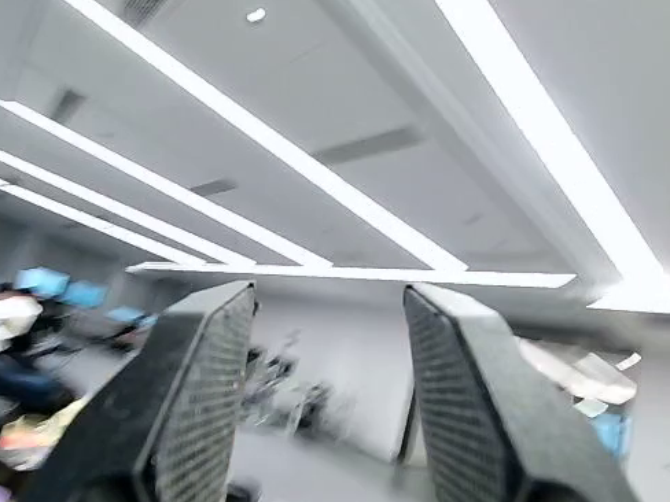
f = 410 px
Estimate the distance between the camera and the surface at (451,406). Roughly 6.9 cm
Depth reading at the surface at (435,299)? Roughly 8.0 cm
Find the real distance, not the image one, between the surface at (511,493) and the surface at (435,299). Roughly 3.6 cm
